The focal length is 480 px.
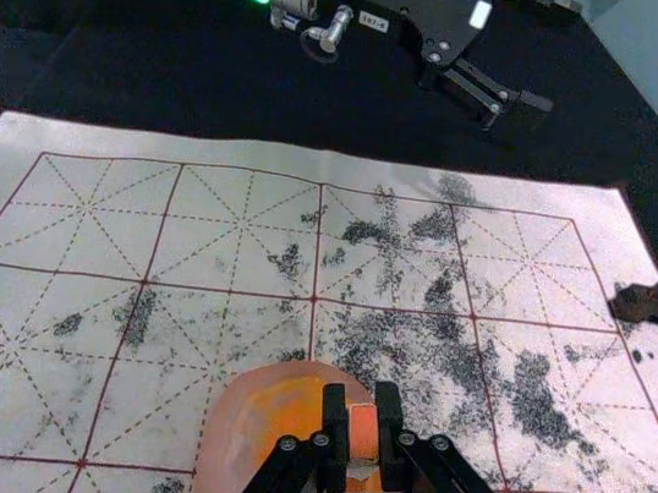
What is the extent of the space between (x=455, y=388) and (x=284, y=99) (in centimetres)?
27.5

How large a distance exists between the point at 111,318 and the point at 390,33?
8.78 inches

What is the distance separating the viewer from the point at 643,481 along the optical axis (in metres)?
0.240

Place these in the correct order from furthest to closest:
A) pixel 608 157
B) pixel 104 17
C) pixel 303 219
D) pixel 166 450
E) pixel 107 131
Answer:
1. pixel 104 17
2. pixel 608 157
3. pixel 107 131
4. pixel 303 219
5. pixel 166 450

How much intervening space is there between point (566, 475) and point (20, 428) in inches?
10.32

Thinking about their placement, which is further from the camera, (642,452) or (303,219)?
(303,219)

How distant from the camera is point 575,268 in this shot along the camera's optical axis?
0.332 metres

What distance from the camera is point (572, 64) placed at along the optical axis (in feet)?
1.774

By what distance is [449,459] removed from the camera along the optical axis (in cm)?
13.5

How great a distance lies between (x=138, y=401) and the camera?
23.4cm

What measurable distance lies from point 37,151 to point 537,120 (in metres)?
0.326

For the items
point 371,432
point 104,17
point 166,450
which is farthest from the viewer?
point 104,17

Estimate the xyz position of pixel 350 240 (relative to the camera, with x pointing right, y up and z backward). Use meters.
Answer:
(0.014, 0.004, -0.320)

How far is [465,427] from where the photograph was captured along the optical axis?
9.73 inches

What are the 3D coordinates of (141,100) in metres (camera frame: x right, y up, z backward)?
(-0.151, 0.117, -0.387)

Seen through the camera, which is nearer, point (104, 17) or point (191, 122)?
point (191, 122)

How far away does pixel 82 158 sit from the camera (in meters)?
0.337

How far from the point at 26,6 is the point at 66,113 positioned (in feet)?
1.595

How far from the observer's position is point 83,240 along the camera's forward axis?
29.2 centimetres

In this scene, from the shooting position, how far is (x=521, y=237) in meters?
0.345

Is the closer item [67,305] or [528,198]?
[67,305]

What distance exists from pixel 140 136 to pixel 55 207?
3.35 inches

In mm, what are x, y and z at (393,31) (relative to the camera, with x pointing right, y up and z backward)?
(37, 124, -274)
